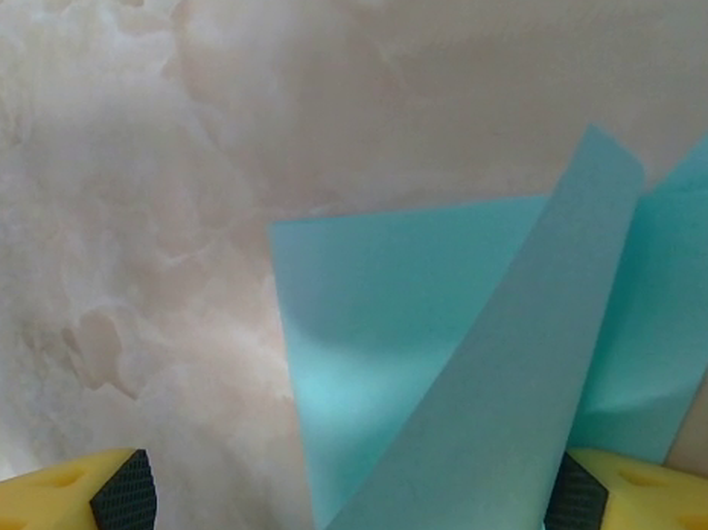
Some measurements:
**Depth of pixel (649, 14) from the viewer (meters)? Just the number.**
0.074

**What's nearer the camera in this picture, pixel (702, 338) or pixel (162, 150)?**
pixel (702, 338)

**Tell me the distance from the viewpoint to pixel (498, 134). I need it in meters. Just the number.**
0.089

